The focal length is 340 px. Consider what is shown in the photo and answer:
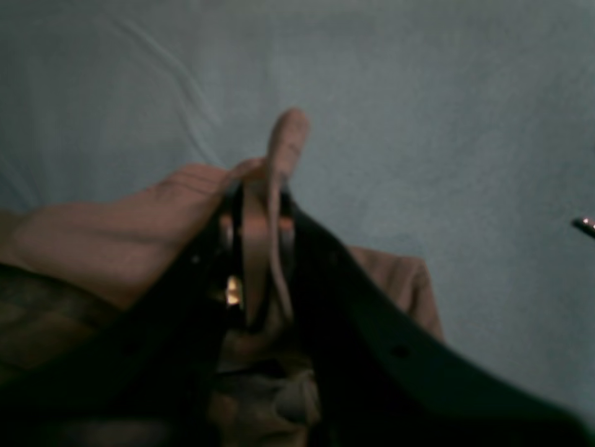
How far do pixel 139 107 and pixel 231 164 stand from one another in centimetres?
8.2

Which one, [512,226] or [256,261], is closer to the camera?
[256,261]

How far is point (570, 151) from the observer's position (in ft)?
0.569

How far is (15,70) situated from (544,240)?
376 mm

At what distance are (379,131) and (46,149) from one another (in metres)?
0.238

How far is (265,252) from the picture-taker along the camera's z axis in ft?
0.314

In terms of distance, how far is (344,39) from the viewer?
7.76 inches

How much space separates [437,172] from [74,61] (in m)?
0.263

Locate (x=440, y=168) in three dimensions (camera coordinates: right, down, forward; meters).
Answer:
(0.073, -0.028, 0.183)

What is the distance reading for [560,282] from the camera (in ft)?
0.560

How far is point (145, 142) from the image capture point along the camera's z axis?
220 millimetres

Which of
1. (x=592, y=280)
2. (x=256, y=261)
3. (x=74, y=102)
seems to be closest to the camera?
(x=256, y=261)

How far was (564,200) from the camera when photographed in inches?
6.79

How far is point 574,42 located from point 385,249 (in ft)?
0.442

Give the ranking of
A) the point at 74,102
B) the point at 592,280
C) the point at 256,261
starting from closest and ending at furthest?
the point at 256,261 < the point at 592,280 < the point at 74,102

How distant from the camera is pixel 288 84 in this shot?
7.95 inches

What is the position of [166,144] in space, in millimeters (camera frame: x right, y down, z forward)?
(-87, -52, 217)

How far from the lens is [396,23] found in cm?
19.2

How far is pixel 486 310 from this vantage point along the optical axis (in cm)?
17.6

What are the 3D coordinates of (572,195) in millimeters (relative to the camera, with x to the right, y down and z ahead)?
(129, -13, 172)

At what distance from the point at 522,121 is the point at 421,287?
0.314ft

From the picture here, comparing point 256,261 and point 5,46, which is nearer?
point 256,261
